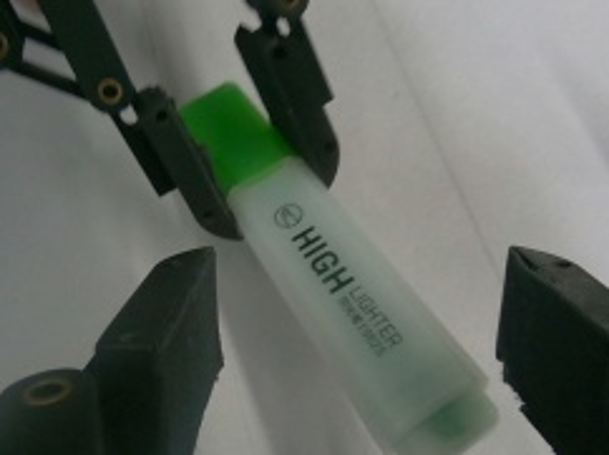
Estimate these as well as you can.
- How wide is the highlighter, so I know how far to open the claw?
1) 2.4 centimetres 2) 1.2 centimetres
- 1)
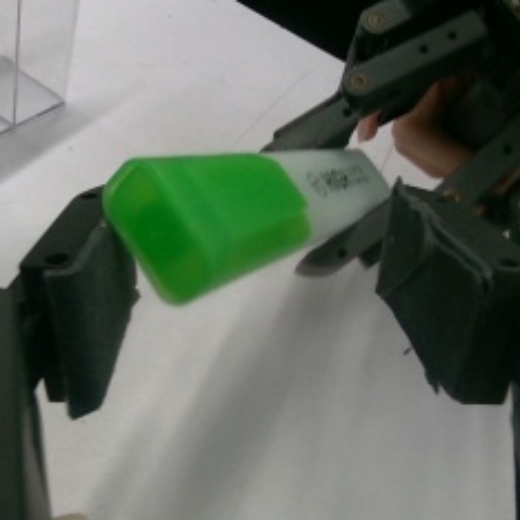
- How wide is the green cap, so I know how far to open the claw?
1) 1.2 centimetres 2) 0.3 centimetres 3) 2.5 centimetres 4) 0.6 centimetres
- 3)
